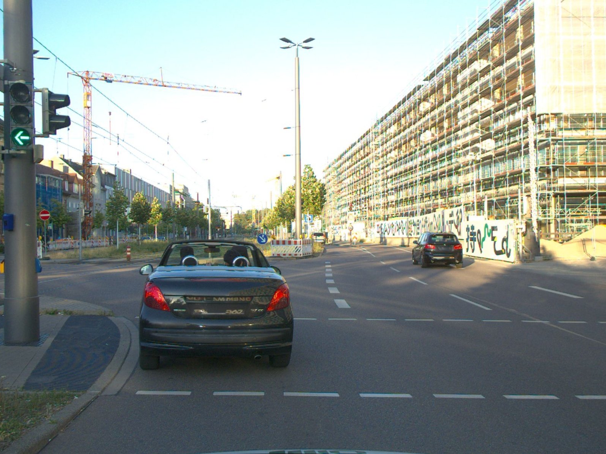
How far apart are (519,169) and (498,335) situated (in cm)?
4561

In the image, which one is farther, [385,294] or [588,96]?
[588,96]

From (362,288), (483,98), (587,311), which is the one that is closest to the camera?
(587,311)

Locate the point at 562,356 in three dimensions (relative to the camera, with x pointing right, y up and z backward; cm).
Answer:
(329, -157, -786)

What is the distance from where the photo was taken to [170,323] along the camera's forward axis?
238 inches

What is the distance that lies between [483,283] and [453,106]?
55.0 m

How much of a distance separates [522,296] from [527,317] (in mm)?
4111

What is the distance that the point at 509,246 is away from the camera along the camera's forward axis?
102 feet

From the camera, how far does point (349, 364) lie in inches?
284

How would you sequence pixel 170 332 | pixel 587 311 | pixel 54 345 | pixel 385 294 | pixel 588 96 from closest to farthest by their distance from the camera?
pixel 170 332
pixel 54 345
pixel 587 311
pixel 385 294
pixel 588 96

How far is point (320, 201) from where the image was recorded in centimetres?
4123

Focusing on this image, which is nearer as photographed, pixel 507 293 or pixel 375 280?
pixel 507 293

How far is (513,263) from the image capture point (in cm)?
3063

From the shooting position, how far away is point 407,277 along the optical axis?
21.5 meters

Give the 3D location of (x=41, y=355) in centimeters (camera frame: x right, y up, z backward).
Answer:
(-319, -150, -737)

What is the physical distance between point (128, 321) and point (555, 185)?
4628 cm

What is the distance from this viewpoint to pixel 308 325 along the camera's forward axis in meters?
10.2

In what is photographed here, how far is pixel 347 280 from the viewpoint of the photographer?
65.9 ft

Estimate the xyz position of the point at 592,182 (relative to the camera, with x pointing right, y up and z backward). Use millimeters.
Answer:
(23562, 3430, -50545)

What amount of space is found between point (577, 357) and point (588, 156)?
150 feet

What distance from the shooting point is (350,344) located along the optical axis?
8441 millimetres

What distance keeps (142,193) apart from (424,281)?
45.9 m

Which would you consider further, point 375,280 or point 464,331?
point 375,280
